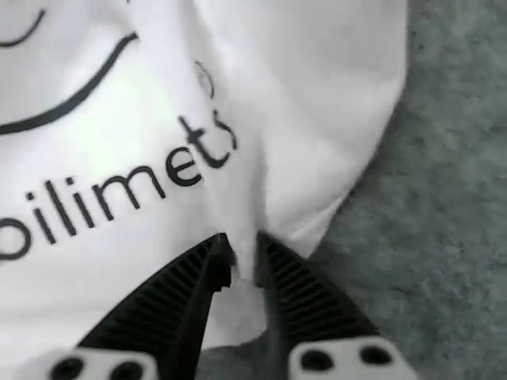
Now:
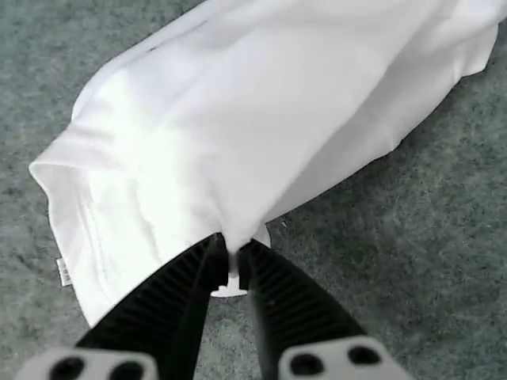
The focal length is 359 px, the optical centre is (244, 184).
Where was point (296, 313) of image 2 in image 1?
on the gripper
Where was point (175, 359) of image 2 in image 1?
on the gripper
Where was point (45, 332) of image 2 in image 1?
out of view
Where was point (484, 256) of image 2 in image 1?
hidden
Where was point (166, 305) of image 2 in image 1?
on the gripper
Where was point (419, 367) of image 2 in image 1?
out of view
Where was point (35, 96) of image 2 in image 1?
out of view
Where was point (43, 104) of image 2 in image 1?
out of view
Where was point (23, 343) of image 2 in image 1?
out of view
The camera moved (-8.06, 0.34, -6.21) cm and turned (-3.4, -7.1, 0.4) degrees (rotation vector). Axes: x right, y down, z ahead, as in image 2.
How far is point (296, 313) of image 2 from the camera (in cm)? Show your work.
Match in image 1: it moves with the camera, so can't triangulate
Depth ≈ 9.1 cm
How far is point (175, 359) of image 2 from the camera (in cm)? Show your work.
Match in image 1: it moves with the camera, so can't triangulate
Depth ≈ 7.9 cm
